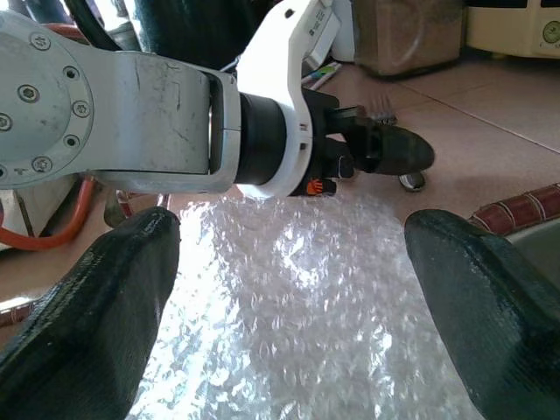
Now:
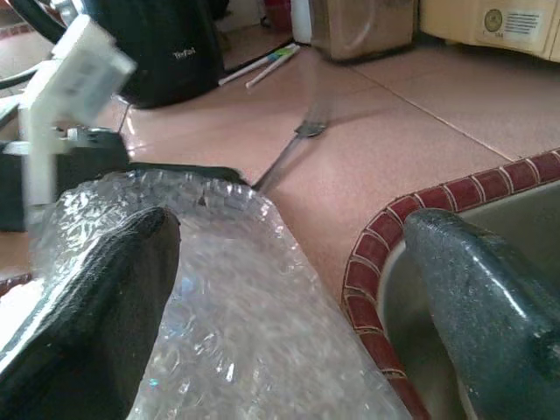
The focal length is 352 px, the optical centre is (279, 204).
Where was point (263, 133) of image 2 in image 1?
hidden
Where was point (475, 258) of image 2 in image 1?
on the gripper
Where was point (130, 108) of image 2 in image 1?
hidden
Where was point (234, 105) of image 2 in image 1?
hidden
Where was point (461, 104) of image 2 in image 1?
[524, 115]
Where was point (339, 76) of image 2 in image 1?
[387, 91]
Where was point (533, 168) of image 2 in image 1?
out of view
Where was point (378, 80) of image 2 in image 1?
[429, 94]
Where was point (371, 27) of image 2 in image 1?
[420, 43]
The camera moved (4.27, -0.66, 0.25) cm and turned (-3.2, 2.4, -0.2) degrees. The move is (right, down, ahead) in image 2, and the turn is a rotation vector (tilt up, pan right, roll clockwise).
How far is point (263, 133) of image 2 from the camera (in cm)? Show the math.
Match in image 1: hidden, so can't triangulate
Depth by eye ≈ 34.5 cm
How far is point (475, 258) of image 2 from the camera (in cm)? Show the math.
Match in image 1: it moves with the camera, so can't triangulate
Depth by eye ≈ 7.0 cm
